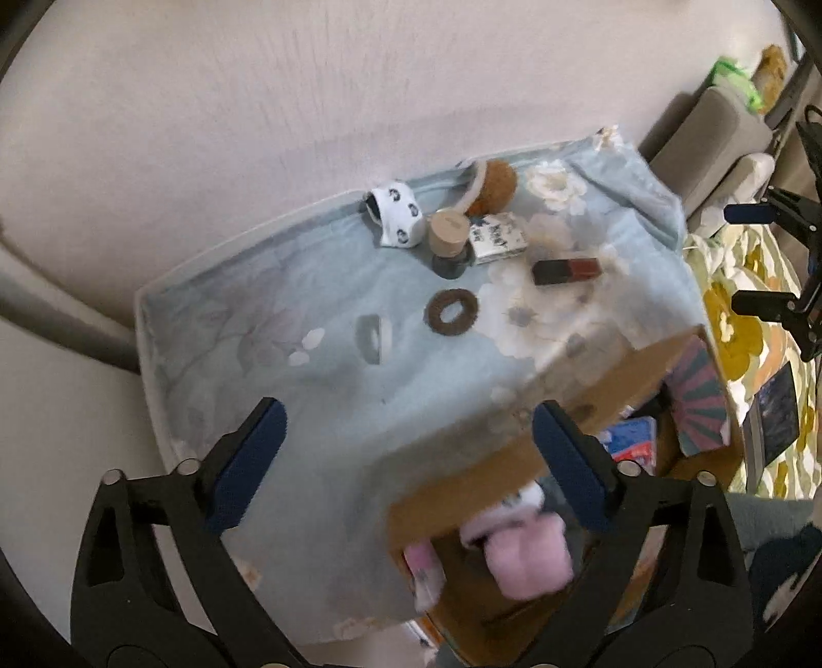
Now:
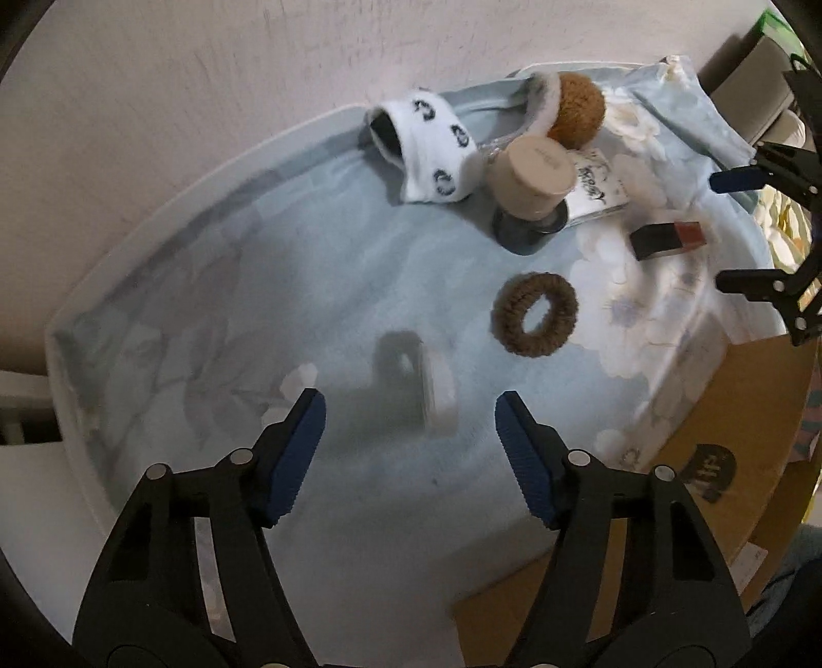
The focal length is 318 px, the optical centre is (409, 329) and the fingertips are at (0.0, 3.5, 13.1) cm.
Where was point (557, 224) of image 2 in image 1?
[466, 260]
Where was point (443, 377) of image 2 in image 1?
[391, 338]
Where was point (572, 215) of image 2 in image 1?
[479, 255]
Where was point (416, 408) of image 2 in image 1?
[376, 358]
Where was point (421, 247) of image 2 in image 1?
[388, 271]
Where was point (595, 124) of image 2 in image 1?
[505, 196]
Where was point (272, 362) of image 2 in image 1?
[299, 326]
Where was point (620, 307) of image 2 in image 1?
[516, 313]
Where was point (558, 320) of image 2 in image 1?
[465, 316]
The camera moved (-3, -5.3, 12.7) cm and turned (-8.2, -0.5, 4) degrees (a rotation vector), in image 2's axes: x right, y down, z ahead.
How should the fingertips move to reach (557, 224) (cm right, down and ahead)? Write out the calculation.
Same point in image 1: (466, 260)
Lens distortion: too large to triangulate
Depth ≈ 14.4 cm
Right of the camera ≈ 7.6 cm
Down from the camera ≈ -5.4 cm
From the fingertips = (right, down, depth) - fingertips = (7.6, -5.4, 14.4) - (0.0, 3.5, 13.1) = (7.6, -8.9, 1.3) cm
Would the fingertips close on that exact spot? no
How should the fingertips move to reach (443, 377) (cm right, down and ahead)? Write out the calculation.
Same point in image 1: (391, 338)
Lens distortion: small
Corrected for the turn = (391, 338) rotated by (8.2, 0.5, -4) degrees = (393, 294)
Disparity in y = 294 - 377 = -83 px
Pixels from centre = 294 - 329 = -35 px
Depth = (focal length · move down - pixels from centre · move ahead) / disparity = (318 · (-5.3) - (-35) · 12.7) / (-83) = (-1685.4 - (-444.5)) / (-83) = -1240.9 / (-83) = 15.0 cm
Right of the camera = (x - centre x) · depth / focal length = (443 - 409) · 15.0 / 318 = 1.6 cm
Down from the camera = (y - centre y) · depth / focal length = (377 - 329) · 15.0 / 318 = 2.3 cm
From the fingertips = (right, down, depth) - fingertips = (1.6, 2.3, 15.0) - (0.0, 3.5, 13.1) = (1.6, -1.2, 1.9) cm
Would the fingertips close on that exact spot? no
